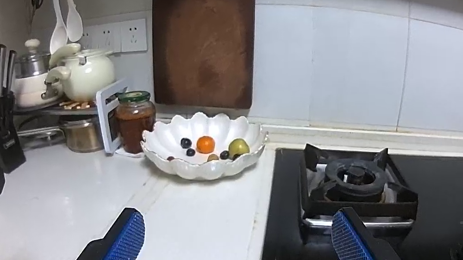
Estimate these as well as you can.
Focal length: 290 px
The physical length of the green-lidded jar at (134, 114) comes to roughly 0.155 m.
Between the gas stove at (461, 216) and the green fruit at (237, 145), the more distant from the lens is the green fruit.
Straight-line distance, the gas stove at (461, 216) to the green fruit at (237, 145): 0.499 m.
